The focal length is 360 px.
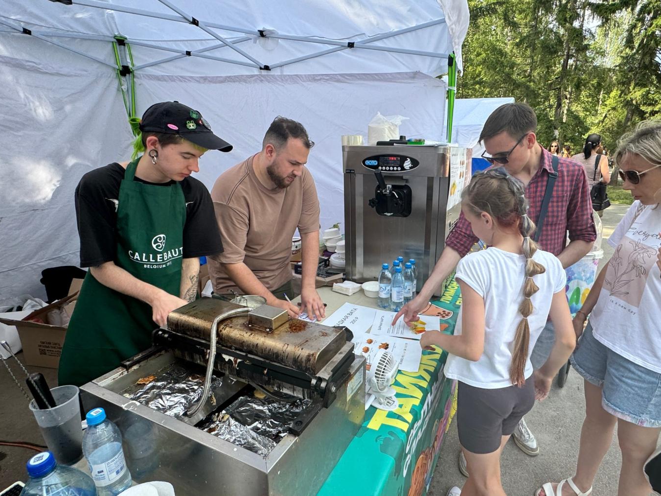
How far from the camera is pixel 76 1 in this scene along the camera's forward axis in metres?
3.39

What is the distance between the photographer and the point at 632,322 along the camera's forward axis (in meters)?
1.29

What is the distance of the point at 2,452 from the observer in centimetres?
269

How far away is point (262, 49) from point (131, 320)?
3.76 meters

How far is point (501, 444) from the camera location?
1396mm

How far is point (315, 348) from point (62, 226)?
4.65m

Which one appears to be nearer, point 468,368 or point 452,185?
point 468,368

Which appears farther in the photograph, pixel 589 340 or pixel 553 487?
pixel 553 487

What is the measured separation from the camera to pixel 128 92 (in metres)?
4.91

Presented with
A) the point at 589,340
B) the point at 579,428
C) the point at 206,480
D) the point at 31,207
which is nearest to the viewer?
the point at 206,480

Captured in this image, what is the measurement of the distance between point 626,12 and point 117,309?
63.8ft

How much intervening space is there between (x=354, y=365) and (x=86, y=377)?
130 centimetres

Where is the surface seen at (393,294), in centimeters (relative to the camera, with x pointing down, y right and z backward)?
(26, 36, -198)

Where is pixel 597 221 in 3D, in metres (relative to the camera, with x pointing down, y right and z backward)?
(-0.20, 1.98, -2.45)

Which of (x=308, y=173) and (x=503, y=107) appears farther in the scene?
(x=308, y=173)

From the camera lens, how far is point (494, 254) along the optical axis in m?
1.17

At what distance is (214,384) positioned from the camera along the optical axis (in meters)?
1.18

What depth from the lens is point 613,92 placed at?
46.1ft

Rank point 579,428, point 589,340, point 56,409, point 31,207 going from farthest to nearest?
1. point 31,207
2. point 579,428
3. point 589,340
4. point 56,409

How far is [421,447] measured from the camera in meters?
1.49

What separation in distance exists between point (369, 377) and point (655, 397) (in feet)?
3.65

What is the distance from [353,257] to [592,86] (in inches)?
657

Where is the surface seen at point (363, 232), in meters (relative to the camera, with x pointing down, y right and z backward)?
(-0.10, 0.23, -2.31)
